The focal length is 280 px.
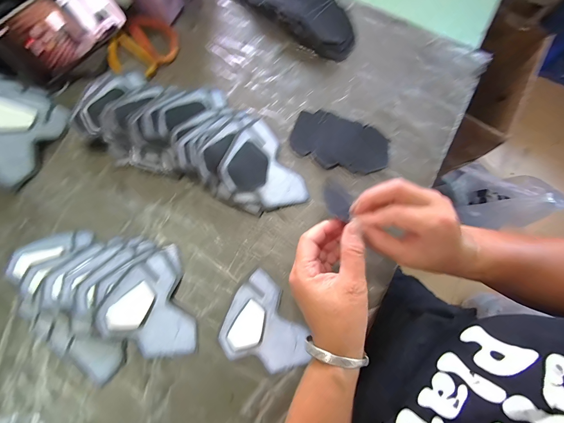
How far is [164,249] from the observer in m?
0.362

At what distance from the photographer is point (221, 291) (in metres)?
0.356

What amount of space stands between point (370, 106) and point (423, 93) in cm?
8.5

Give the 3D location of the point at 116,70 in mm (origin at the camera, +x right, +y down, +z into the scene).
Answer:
(-248, -211, 413)

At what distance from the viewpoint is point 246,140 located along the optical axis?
36.7 centimetres

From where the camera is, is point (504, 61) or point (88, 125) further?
point (504, 61)

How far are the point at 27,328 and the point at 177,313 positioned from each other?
0.601 feet

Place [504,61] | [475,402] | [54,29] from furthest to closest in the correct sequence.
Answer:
[504,61] → [54,29] → [475,402]

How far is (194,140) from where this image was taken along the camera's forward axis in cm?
34.8

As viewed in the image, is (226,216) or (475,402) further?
(226,216)

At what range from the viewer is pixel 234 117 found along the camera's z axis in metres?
0.377

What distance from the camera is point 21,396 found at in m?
0.329

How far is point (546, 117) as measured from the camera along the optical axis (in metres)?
1.296

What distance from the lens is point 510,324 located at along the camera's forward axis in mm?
231

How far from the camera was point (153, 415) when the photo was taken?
1.062 ft

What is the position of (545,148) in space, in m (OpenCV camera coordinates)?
(1.316, -0.313, 1.359)

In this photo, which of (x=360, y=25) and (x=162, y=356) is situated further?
(x=360, y=25)

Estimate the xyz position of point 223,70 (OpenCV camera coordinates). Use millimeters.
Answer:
(-89, -215, 421)

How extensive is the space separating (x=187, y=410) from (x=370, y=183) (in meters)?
0.359

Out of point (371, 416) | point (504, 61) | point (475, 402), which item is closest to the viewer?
point (475, 402)

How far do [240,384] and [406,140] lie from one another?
38.8 centimetres

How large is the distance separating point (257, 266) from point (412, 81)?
359mm

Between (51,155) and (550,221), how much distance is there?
212.3 centimetres
